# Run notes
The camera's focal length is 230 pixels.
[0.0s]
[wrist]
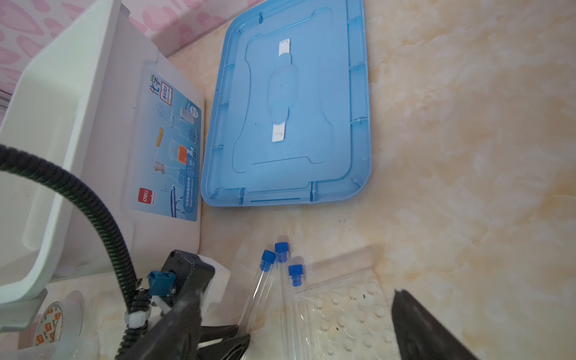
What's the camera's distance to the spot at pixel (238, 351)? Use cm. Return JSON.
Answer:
{"answer_cm": 24.9}
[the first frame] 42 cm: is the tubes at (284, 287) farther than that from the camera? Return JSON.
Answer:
{"answer": false}
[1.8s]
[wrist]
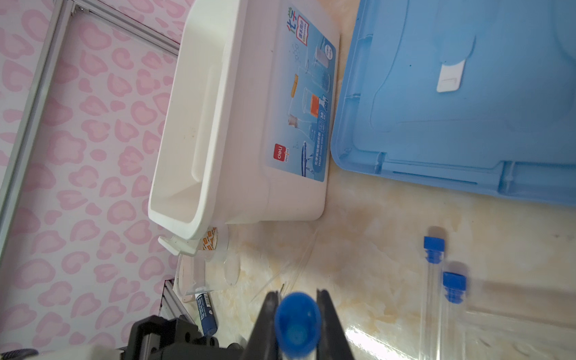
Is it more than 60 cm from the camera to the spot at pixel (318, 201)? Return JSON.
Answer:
{"answer": false}
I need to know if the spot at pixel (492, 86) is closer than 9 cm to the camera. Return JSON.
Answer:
{"answer": false}
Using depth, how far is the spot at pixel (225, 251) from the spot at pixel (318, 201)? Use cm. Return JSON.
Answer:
{"answer_cm": 29.6}
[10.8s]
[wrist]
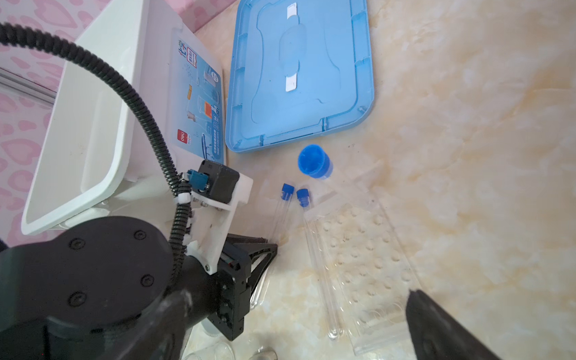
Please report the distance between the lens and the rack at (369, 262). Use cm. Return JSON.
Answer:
{"answer_cm": 24.7}
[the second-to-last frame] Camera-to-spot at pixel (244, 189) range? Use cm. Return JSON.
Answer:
{"answer_cm": 21.3}
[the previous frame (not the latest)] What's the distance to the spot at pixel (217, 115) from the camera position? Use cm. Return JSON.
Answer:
{"answer_cm": 19.0}
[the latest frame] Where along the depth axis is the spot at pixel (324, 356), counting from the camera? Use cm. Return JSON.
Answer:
{"answer_cm": 25.0}
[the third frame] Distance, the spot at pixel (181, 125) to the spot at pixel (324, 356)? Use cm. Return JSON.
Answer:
{"answer_cm": 31.5}
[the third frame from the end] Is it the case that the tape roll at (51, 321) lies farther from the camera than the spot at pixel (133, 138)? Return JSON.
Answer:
{"answer": true}
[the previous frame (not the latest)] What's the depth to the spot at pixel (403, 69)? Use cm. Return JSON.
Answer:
{"answer_cm": 24.5}
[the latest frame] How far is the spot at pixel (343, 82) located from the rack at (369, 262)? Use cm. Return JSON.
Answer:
{"answer_cm": 21.8}
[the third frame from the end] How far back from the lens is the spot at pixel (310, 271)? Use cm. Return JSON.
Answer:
{"answer_cm": 25.5}
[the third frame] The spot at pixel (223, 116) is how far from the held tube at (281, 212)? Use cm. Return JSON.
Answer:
{"answer_cm": 20.6}
